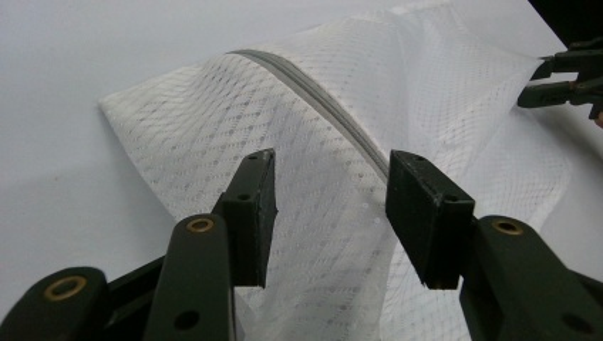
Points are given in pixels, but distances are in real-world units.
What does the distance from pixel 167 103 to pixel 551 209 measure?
0.332m

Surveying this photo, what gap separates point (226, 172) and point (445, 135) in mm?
183

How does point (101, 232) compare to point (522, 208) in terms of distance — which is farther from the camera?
point (522, 208)

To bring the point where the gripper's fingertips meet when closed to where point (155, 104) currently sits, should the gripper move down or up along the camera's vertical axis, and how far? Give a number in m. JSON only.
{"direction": "up", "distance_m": 0.037}

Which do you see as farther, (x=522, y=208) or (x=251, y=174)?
(x=522, y=208)

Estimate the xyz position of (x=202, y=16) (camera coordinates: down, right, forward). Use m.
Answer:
(-0.103, -0.066, 0.205)

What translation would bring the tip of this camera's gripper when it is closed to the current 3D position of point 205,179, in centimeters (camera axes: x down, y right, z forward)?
(0.2, -5.2, 2.4)

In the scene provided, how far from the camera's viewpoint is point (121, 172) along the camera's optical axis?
14.5 centimetres

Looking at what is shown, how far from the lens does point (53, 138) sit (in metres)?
0.139

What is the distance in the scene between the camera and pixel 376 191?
0.390ft

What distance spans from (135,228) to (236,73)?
8.9cm

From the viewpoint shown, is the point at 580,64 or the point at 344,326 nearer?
the point at 344,326

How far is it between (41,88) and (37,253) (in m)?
0.078

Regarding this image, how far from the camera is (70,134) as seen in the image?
143mm

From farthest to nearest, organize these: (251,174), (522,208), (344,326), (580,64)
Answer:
(580,64) > (522,208) > (344,326) > (251,174)

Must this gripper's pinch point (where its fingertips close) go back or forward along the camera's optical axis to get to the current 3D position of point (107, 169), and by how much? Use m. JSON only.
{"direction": "forward", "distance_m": 0.031}

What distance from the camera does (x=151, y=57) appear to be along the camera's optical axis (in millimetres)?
177

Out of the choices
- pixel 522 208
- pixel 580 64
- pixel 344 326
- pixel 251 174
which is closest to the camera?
pixel 251 174

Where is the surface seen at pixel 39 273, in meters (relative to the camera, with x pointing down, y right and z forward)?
(0.040, -0.102, 0.119)

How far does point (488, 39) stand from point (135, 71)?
15.73 inches

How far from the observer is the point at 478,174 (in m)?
0.258

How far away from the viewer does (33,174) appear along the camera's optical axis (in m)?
0.131

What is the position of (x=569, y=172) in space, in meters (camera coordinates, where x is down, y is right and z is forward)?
(0.002, 0.282, 0.323)

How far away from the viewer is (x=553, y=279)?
0.055 meters

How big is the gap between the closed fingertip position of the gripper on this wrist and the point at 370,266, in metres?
0.039

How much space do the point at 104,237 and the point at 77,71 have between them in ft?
0.288

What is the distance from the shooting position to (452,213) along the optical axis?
0.073 metres
